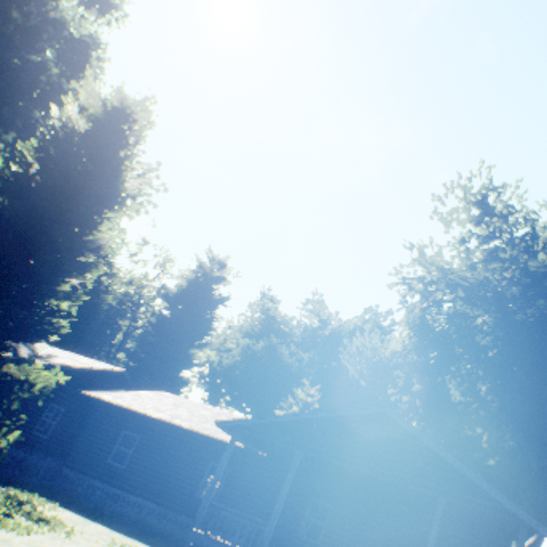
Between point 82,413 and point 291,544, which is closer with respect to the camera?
point 291,544

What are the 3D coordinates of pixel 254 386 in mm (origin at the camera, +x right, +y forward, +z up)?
(-2098, 69244, -15594)

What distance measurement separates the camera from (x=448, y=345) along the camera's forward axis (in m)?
29.0

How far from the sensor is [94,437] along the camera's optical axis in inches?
1019

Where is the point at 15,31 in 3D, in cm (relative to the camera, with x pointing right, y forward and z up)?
(-1351, 3094, 1287)

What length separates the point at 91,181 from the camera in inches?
732

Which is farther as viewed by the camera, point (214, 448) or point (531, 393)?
point (531, 393)

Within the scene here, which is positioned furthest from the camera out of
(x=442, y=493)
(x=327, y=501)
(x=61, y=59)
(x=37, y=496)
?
(x=61, y=59)

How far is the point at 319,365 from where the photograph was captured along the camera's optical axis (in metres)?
67.5

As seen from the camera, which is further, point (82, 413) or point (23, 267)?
point (82, 413)

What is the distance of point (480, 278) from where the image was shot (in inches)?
1169

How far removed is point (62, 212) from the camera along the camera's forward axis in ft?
54.1

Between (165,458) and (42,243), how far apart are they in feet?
40.4

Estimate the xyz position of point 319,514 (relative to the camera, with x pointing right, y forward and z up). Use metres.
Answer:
(2.88, 29.23, -14.37)

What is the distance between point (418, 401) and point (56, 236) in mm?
19626

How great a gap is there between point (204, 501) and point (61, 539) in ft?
17.2

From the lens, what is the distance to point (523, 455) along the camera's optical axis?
2755 cm

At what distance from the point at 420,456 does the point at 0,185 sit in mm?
15220

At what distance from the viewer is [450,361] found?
30.1 metres

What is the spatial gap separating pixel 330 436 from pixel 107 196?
11.1 m

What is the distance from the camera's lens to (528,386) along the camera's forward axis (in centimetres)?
2788

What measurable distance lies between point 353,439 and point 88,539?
8320mm

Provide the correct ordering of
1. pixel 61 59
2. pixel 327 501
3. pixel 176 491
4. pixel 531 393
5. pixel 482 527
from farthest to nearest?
pixel 61 59 > pixel 531 393 > pixel 176 491 > pixel 327 501 > pixel 482 527
